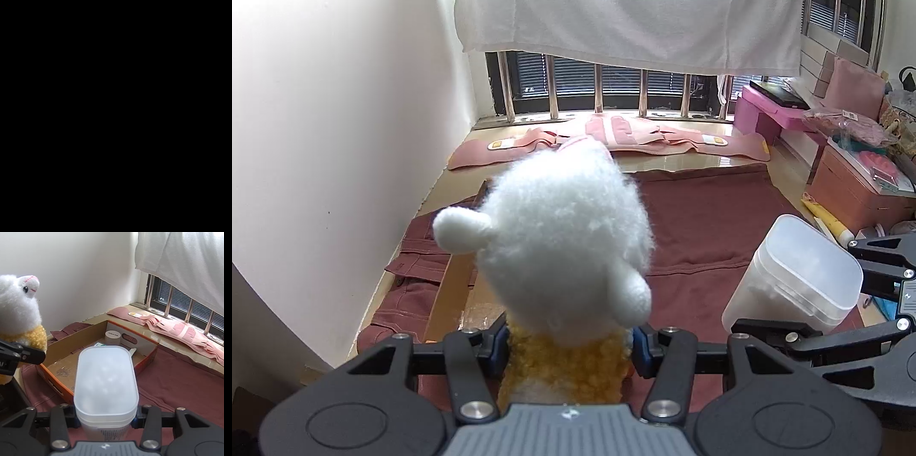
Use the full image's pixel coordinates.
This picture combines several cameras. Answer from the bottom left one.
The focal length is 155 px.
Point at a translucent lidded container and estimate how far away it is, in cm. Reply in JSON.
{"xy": [106, 378], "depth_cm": 9.9}
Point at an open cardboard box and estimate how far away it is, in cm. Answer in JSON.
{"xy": [64, 341], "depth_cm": 46.6}
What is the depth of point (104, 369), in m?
0.10
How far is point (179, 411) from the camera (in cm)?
8.5
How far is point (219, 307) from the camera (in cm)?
56.8
